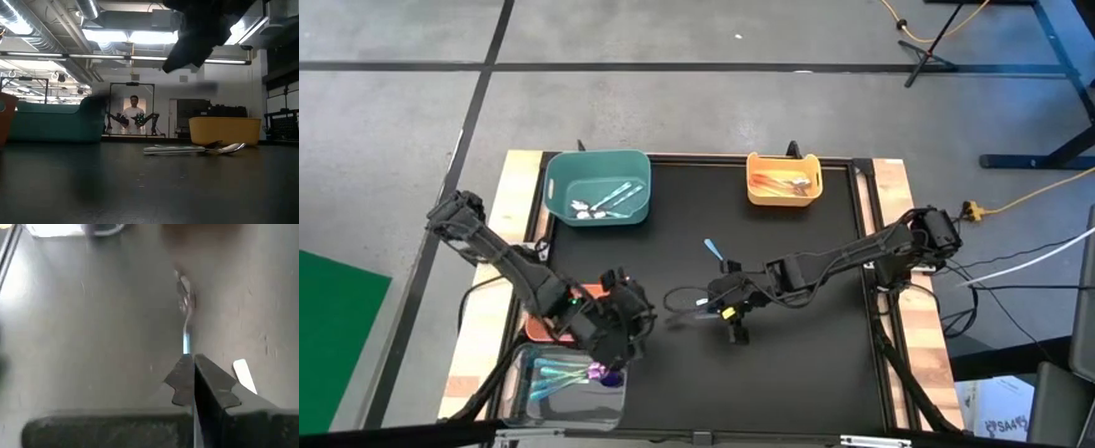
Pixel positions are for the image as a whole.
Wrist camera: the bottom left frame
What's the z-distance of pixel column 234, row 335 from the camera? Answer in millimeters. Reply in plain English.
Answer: In this image, the depth of pixel column 234, row 335 is roughly 222mm.
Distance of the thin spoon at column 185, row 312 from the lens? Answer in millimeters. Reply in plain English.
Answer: The thin spoon at column 185, row 312 sits 242mm from the camera.
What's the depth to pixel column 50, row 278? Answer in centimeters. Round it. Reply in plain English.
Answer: The camera is separated from pixel column 50, row 278 by 29cm.
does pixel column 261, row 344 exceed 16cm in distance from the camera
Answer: Yep
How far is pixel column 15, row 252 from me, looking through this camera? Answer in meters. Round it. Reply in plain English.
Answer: From where the picture was taken, pixel column 15, row 252 is about 0.32m away.
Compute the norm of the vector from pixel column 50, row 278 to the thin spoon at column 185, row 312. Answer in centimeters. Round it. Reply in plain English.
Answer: The distance separating pixel column 50, row 278 and the thin spoon at column 185, row 312 is roughly 18cm.
